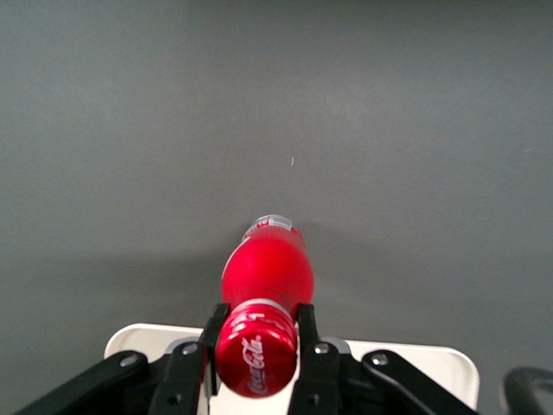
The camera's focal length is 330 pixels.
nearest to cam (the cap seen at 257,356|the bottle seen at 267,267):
the cap
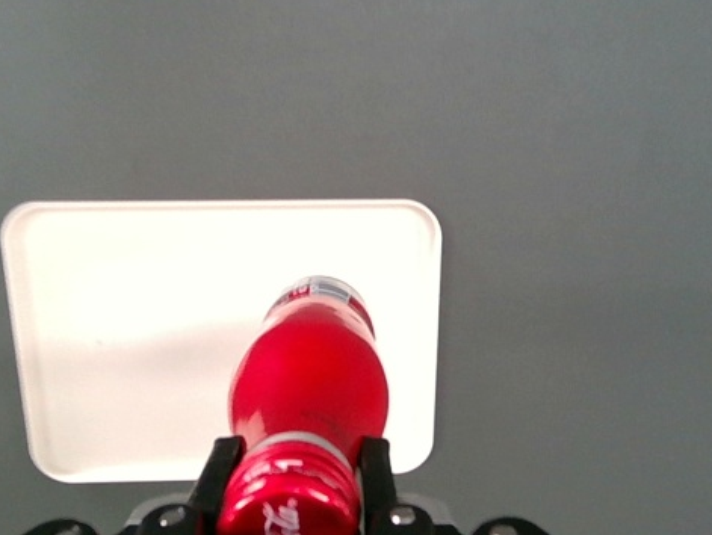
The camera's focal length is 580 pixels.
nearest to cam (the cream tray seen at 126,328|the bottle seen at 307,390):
the bottle
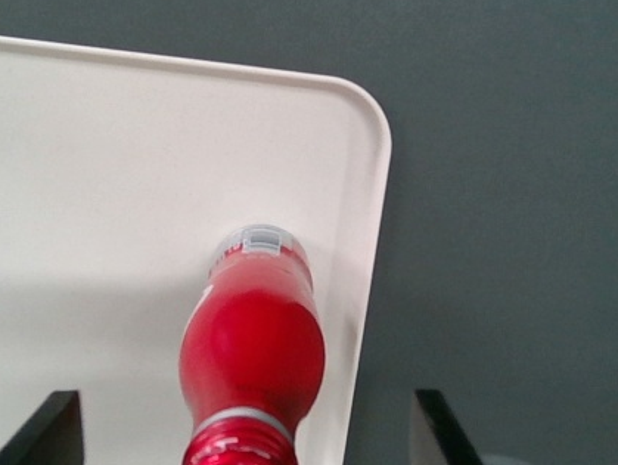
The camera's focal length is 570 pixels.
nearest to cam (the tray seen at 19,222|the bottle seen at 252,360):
the bottle
